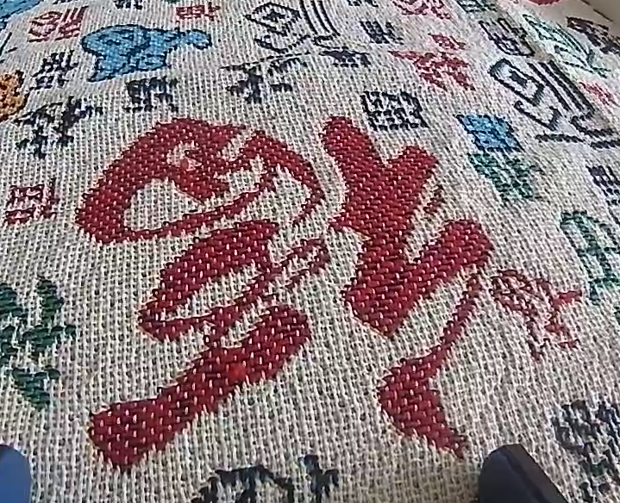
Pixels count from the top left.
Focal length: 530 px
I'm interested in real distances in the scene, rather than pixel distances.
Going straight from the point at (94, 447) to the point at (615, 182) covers 20 cm.
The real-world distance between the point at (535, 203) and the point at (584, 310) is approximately 4 cm.
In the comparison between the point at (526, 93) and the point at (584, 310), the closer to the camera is the point at (584, 310).
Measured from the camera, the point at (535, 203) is 17 cm away.
